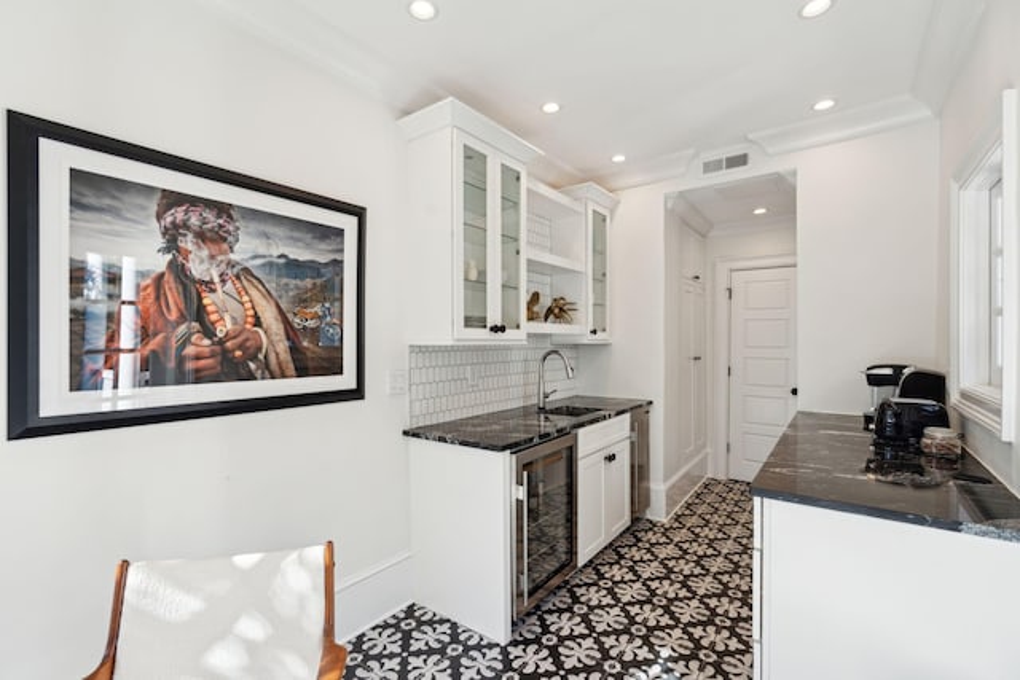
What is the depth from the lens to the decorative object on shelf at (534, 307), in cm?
345.5
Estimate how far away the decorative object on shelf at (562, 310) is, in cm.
358.6
